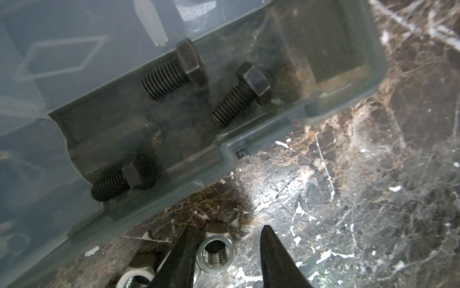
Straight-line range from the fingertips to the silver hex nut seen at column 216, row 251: 2 centimeters.
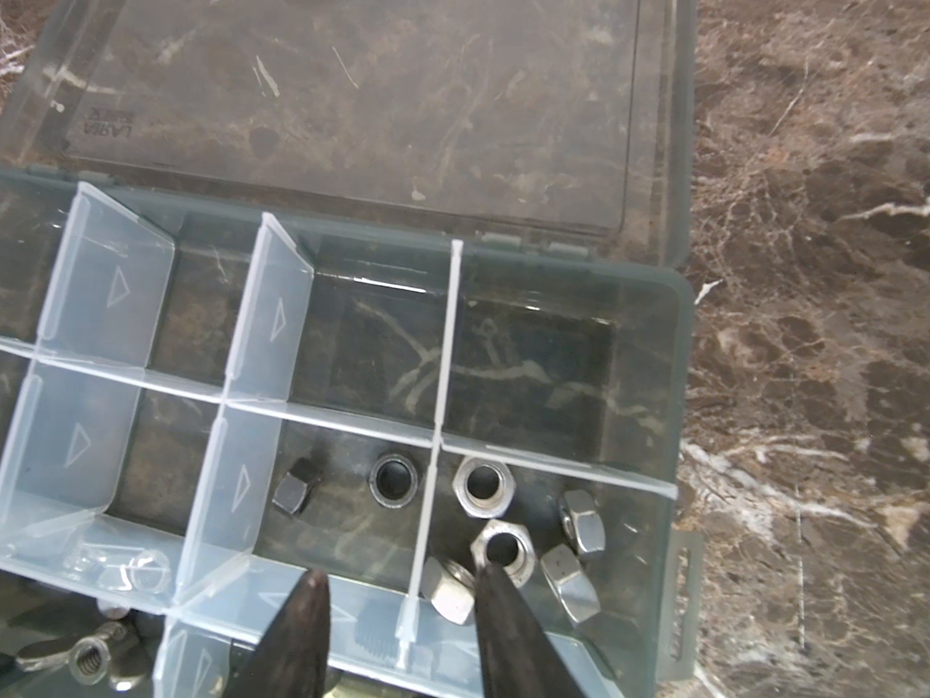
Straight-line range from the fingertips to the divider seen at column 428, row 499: 3 centimeters.
